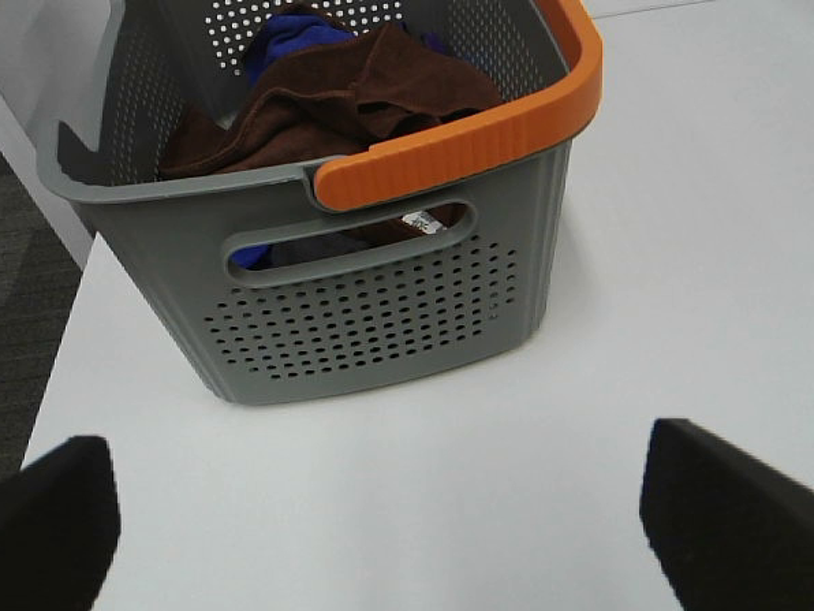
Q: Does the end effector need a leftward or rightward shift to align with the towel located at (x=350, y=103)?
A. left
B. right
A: A
